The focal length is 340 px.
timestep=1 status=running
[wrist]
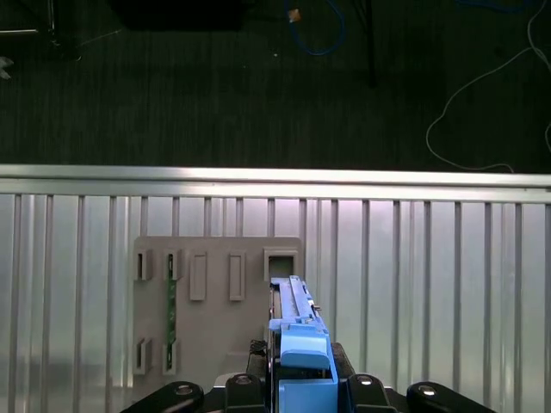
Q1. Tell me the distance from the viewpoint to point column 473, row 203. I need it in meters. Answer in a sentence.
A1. I'd say 0.435 m.

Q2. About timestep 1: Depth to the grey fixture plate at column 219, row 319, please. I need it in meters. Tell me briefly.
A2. Approximately 0.412 m.

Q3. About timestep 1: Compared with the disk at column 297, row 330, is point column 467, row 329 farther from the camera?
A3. yes

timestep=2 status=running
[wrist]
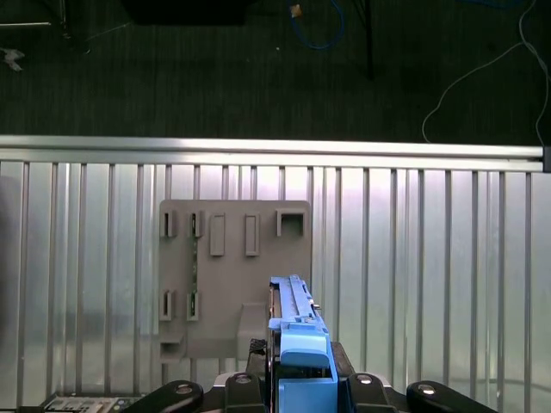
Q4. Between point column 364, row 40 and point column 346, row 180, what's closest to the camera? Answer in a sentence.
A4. It's point column 346, row 180.

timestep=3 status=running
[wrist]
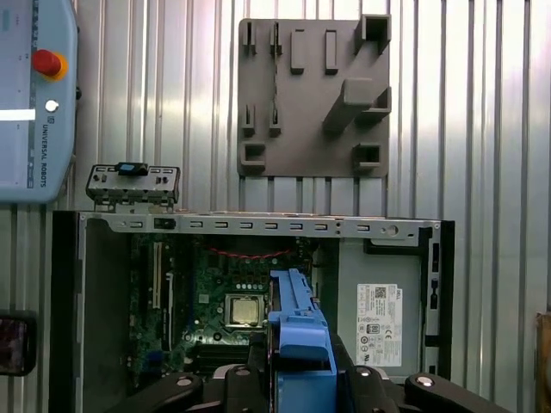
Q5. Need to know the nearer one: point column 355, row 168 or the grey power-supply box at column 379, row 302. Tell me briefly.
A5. Looks like the grey power-supply box at column 379, row 302.

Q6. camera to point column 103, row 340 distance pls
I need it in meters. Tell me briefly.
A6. Approximately 0.359 m.

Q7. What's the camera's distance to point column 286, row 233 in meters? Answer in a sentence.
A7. It's about 0.300 m away.

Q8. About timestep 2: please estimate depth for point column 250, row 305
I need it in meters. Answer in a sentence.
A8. Point column 250, row 305 sits about 0.459 m away.

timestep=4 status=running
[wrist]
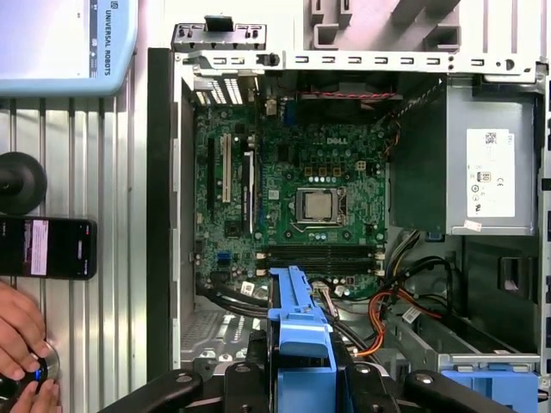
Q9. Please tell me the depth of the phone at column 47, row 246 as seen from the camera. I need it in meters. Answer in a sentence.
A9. The camera is 0.439 m from the phone at column 47, row 246.

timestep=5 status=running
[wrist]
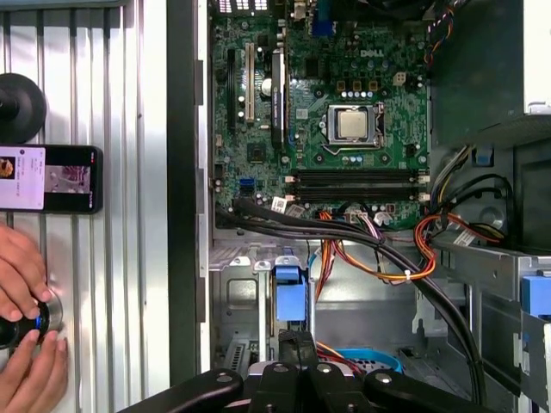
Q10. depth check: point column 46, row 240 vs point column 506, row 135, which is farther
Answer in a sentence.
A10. It would be point column 46, row 240.

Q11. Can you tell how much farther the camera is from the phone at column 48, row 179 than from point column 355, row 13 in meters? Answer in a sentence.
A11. The gap is 0.064 m.

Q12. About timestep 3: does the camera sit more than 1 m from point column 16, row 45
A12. no

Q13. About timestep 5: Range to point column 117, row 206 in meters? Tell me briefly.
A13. Roughly 0.403 m.

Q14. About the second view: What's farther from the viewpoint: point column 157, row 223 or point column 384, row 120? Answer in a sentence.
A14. Point column 384, row 120 is further.

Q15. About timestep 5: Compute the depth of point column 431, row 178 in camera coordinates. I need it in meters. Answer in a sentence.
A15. The camera is 0.394 m from point column 431, row 178.

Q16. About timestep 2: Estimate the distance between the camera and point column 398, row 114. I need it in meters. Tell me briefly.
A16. Around 1.318 m.

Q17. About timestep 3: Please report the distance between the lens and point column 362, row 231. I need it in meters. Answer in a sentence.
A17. Its depth is about 0.302 m.

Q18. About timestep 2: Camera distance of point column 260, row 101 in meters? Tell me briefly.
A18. Estimated at 1.302 m.

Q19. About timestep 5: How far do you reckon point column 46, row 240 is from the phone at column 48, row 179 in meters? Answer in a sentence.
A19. It comes to 0.074 m.

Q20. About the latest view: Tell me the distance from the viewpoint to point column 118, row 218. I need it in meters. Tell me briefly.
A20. Somewhere near 0.404 m.

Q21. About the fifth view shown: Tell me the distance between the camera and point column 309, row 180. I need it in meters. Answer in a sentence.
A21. The camera is 0.379 m from point column 309, row 180.

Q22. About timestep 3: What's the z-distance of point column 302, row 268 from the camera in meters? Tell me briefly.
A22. Estimated at 0.455 m.

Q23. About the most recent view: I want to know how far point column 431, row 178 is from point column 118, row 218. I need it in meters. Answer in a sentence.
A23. They're about 0.372 m apart.

